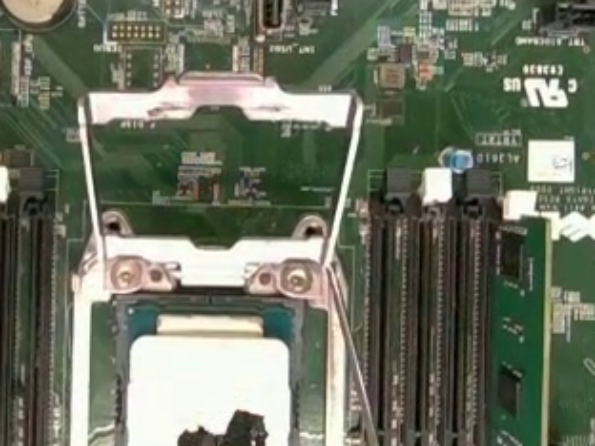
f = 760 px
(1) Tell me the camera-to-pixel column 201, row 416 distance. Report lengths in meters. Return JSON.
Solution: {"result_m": 0.203}
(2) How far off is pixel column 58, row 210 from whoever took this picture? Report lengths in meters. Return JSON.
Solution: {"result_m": 0.206}
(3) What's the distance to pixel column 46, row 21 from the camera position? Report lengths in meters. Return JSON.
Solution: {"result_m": 0.197}
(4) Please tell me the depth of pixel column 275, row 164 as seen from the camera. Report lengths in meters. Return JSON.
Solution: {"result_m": 0.214}
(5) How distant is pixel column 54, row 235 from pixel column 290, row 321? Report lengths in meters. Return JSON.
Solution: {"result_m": 0.069}
